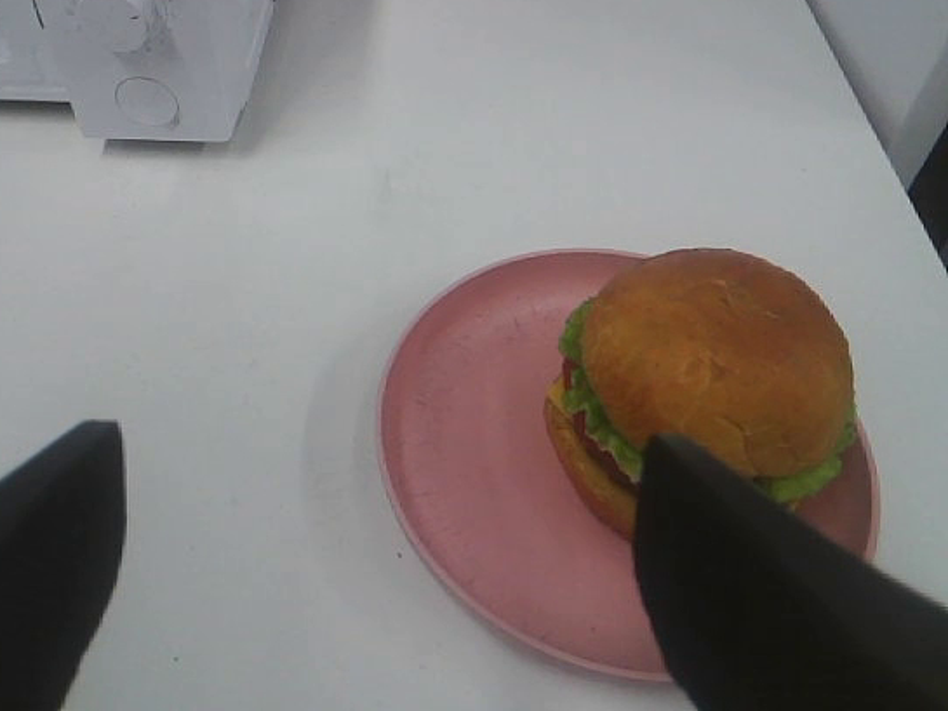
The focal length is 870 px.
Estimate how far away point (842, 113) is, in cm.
53.7
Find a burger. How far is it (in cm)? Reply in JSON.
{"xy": [714, 355], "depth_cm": 29.6}
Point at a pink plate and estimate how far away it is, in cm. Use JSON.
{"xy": [472, 431], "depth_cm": 38.1}
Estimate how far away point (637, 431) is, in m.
0.303
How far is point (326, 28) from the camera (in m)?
0.630
